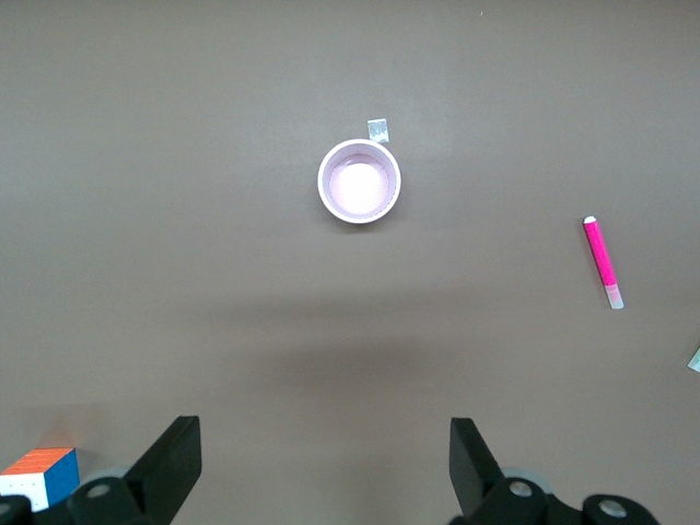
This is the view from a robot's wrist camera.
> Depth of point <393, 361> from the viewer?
58.7 cm.
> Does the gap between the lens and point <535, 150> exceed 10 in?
Yes.
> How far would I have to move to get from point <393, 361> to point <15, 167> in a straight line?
56.4 cm.
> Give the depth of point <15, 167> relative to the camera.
55.2 cm.
